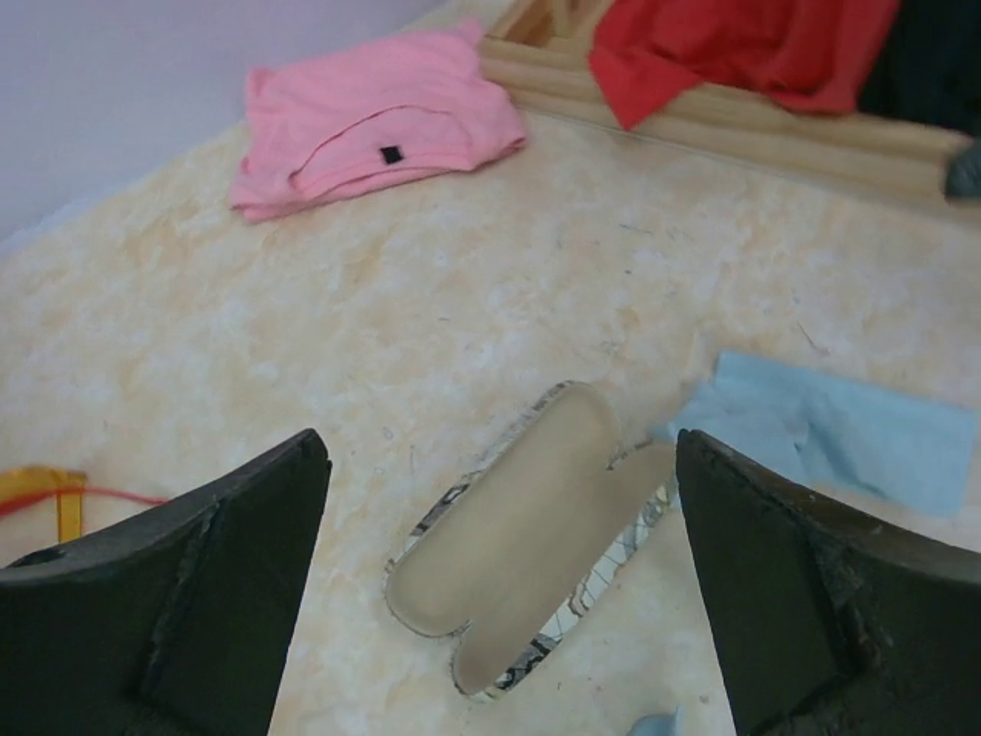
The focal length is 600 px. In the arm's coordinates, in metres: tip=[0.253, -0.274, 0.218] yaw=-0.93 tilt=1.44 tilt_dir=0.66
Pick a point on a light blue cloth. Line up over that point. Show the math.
Light blue cloth: pixel (866, 437)
Where the gripper would land: (567, 605)
Error right in the picture ≈ 0.170 m
Error up in the picture ≈ 0.081 m
Picture right, in the arm's axes = (cos(yaw), sin(yaw)) = (cos(-0.93), sin(-0.93)) = (0.598, -0.802)
Picture up, in the arm's axes = (-sin(yaw), cos(yaw)) = (0.802, 0.598)
Move = error right × picture right + error up × picture up = 0.170 × (0.598, -0.802) + 0.081 × (0.802, 0.598) = (0.167, -0.088) m
Target = tip + move = (0.253, -0.274) + (0.167, -0.088) = (0.420, -0.362) m
Distance to move = √(0.167² + (-0.088)²) = 0.189 m
Lined up already (within 0.02 m)? 0.189 ≥ 0.02, so no
